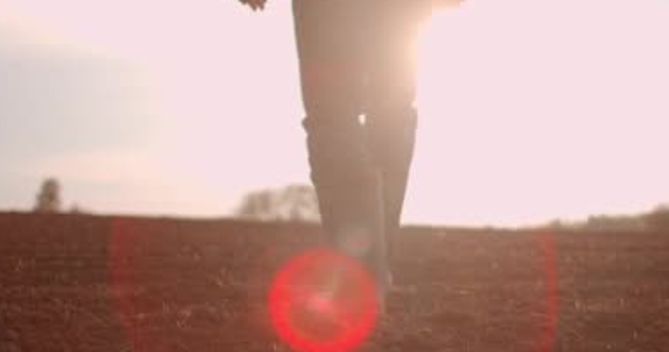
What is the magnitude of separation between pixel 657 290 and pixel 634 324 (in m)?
1.80

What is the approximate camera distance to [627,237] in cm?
1001

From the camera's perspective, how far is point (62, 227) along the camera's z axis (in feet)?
29.8

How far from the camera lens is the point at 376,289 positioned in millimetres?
3291

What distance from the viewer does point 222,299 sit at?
14.4 feet

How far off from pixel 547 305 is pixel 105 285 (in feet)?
7.26

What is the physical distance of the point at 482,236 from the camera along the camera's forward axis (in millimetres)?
9526

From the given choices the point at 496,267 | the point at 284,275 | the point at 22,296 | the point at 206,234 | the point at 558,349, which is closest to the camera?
the point at 558,349

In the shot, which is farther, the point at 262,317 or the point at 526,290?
the point at 526,290

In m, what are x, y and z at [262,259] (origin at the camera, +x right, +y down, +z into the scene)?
(-0.49, 0.57, 6.70)

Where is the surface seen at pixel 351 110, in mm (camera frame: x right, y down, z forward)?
(58, -225, 3315)

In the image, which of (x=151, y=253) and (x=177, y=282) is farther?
(x=151, y=253)

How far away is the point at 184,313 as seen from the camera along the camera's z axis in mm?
3538

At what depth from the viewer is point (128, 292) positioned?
14.8 ft

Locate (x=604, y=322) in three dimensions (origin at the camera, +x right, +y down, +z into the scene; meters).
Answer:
(0.96, 0.52, 3.39)

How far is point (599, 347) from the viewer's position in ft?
9.96

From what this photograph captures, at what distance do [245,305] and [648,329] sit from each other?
1.55 metres

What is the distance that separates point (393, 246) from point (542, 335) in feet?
2.53

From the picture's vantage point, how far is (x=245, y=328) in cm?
332

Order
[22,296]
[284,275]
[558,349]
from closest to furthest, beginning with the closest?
[558,349] → [22,296] → [284,275]

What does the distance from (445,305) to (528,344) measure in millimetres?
791

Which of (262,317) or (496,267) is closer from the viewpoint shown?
(262,317)

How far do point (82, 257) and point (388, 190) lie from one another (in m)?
3.57
